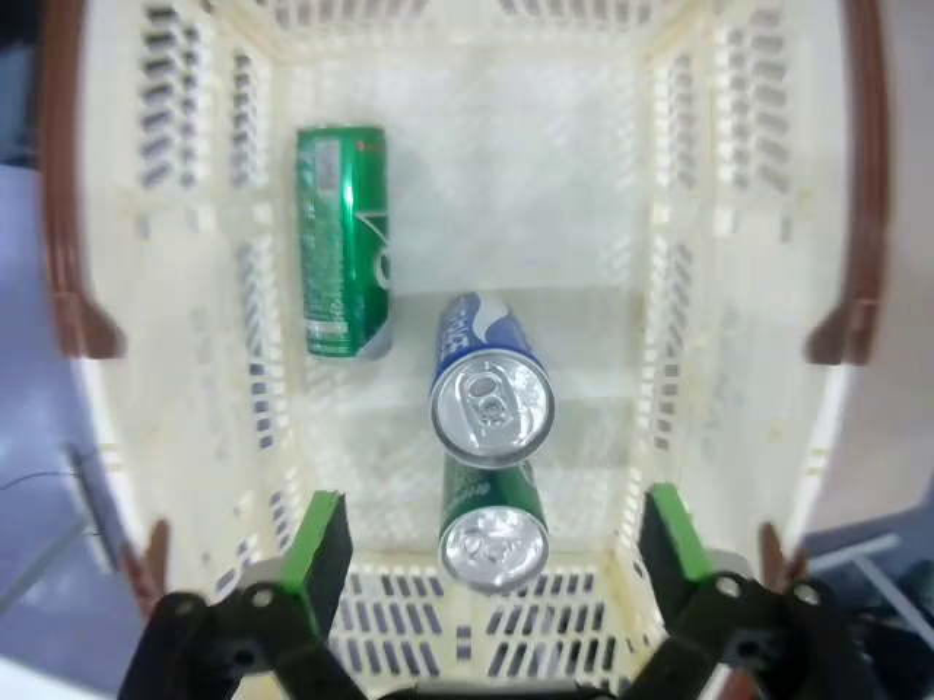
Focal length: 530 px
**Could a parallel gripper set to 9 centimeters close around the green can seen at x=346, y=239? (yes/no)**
yes

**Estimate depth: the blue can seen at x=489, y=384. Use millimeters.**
Its depth is about 206 millimeters.

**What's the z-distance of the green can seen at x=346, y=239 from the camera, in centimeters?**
That's 26.7 centimeters.

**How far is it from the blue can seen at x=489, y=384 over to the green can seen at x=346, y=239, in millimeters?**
Roughly 118 millimeters in a straight line.

